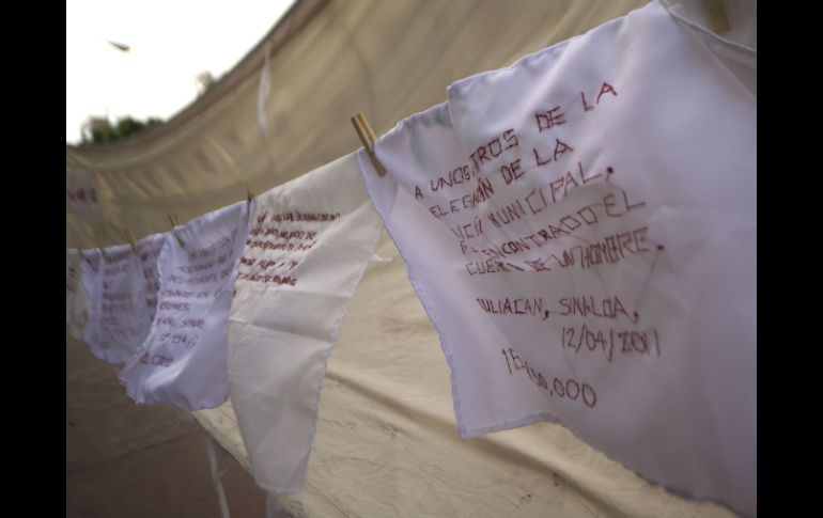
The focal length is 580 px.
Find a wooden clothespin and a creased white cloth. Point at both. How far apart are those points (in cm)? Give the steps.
Wooden clothespin: at (368, 140), depth ~ 60.3 cm
Creased white cloth: at (296, 313), depth ~ 66.1 cm
Gap across the image ~ 20.3 cm
Depth gap = 66.1 - 60.3 = 5.8 cm
Straight-line distance = sqrt(gap across the image**2 + depth gap**2) = sqrt(20.3**2 + 5.8**2) = 21.1 cm
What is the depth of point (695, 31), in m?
0.377
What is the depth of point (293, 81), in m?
0.784
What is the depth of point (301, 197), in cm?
71.0
